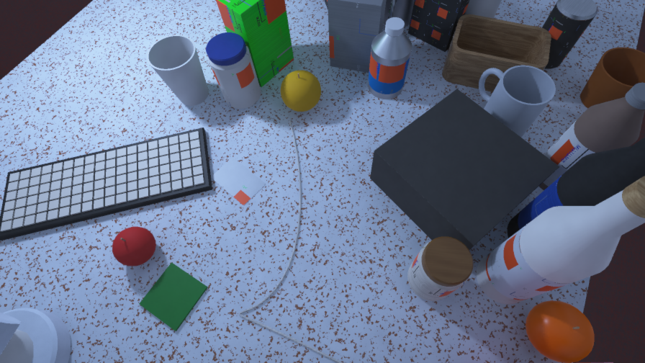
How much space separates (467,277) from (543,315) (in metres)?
0.124

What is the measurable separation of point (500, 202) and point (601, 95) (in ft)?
1.077

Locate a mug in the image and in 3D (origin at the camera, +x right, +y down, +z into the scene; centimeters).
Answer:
(522, 89), at (35.0, -16.1, 63.5)

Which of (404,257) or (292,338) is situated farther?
(404,257)

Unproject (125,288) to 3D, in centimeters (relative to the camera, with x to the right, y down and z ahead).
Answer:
(-30.6, 16.6, 56.3)

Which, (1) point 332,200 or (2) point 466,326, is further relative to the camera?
(1) point 332,200

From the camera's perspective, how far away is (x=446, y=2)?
0.670m

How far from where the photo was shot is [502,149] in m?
0.538

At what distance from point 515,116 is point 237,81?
0.472 meters

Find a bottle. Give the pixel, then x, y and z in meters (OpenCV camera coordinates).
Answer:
(599, 131), at (0.359, -0.065, 0.470)

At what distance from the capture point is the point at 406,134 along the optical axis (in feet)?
1.830

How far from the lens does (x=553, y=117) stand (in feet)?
2.193

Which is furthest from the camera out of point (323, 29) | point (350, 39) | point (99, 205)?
point (323, 29)

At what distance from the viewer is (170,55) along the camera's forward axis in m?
0.681

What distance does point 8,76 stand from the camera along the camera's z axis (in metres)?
0.783

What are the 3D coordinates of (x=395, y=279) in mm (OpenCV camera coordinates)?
(111, 149, 550)

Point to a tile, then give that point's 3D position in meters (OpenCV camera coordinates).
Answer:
(173,296), at (-0.226, 0.174, 0.550)

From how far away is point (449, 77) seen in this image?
0.708m

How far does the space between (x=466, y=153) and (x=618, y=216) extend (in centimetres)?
25.0

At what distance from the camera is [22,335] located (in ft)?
1.619
